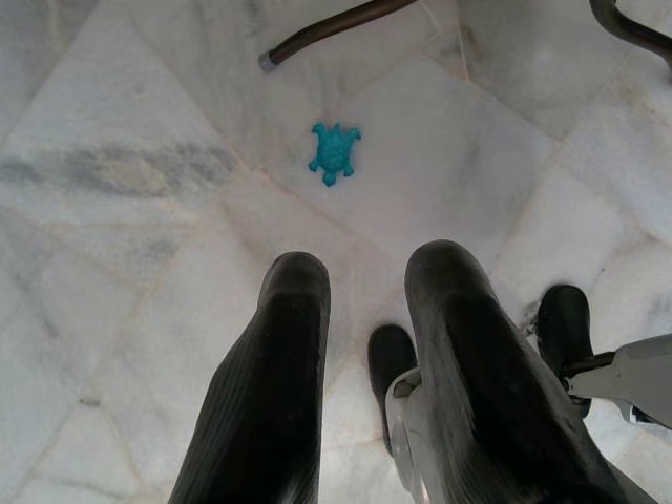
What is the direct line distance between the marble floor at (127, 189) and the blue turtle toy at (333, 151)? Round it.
32 cm
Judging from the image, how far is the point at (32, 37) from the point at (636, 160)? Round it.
95 cm
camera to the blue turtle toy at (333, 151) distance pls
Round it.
62 cm
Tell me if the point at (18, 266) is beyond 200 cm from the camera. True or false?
False
